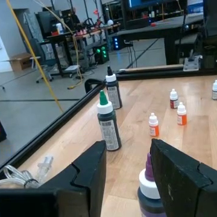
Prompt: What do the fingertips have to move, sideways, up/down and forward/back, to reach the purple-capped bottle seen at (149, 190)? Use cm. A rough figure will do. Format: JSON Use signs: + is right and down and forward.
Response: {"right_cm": 3, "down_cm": 10, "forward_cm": 7}

